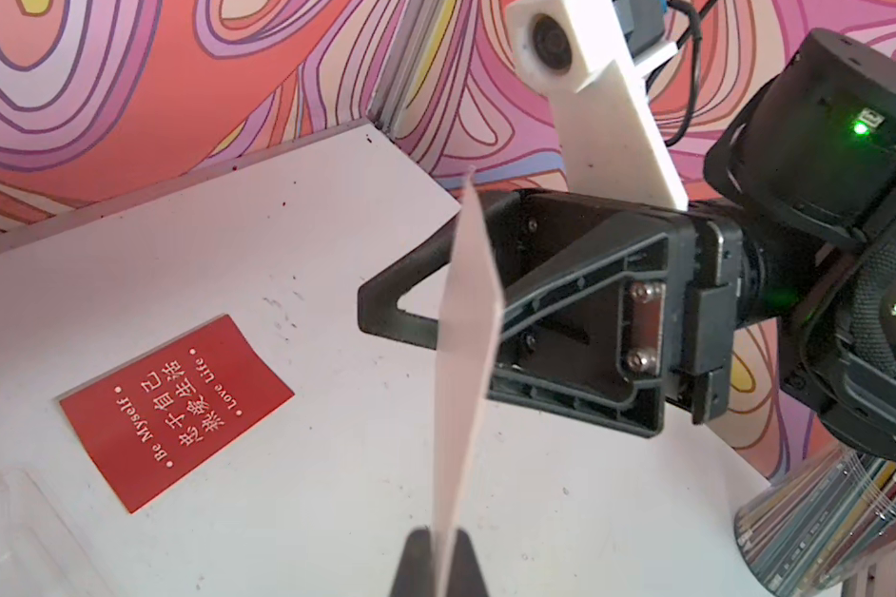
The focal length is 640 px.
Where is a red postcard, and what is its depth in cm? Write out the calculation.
Pixel: (159, 414)
Edges: (143, 357), (212, 455)
Size in the image = √((212 − 143)² + (455 − 357)²) = 120 px
True size ≈ 9.2 cm
Distance from the camera = focal length × true size ÷ size in the image = 640 × 9.2 ÷ 120 = 49.1 cm
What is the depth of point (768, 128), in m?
0.26
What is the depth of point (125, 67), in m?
0.56
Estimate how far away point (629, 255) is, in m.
0.20
